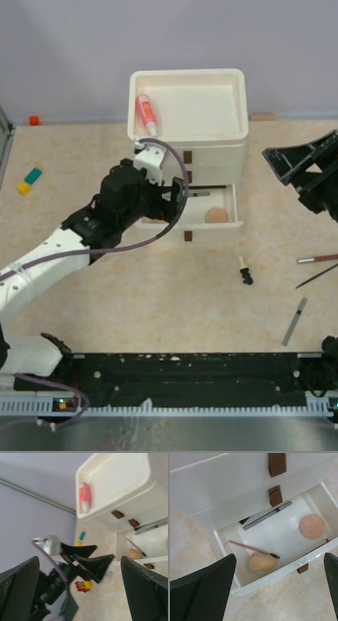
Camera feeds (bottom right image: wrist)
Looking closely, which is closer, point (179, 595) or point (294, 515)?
point (179, 595)

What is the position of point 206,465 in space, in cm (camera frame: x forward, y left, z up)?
(14.9, 4.3, 6.6)

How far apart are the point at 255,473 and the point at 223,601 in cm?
14.5

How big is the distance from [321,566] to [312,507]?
0.143m

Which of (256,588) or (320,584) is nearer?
(256,588)

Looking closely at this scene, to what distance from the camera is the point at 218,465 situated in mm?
154

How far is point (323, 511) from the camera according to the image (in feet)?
1.093

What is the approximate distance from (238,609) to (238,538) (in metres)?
0.151

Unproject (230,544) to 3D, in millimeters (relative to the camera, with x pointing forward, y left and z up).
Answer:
(351, 51, -16)

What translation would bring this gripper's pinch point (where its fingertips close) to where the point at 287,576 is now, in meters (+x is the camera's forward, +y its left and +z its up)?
(0.180, -0.048, -0.069)

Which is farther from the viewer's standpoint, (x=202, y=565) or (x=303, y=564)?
(x=202, y=565)

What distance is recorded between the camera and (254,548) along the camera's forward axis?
340 mm

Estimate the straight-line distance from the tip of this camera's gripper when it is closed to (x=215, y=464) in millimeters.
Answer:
108

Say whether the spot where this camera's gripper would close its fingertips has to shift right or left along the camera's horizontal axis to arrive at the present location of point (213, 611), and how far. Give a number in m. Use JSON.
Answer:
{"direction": "left", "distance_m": 0.052}

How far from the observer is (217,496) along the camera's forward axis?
199 mm

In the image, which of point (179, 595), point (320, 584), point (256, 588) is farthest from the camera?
point (320, 584)

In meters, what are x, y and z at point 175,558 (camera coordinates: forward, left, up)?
(0.364, 0.169, -0.047)

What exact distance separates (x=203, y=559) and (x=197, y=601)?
28.5 cm

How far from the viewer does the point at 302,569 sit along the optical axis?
0.933ft

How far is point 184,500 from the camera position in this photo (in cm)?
18.6

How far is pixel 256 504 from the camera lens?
0.256 metres

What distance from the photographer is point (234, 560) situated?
5.82 inches

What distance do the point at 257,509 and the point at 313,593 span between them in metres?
0.214

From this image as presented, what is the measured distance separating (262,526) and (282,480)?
145mm

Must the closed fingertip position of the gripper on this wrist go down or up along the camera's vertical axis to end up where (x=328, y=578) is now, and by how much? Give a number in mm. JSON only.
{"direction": "down", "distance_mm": 18}

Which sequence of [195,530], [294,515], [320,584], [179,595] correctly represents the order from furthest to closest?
[195,530]
[294,515]
[320,584]
[179,595]

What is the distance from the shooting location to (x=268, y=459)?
6.64 inches
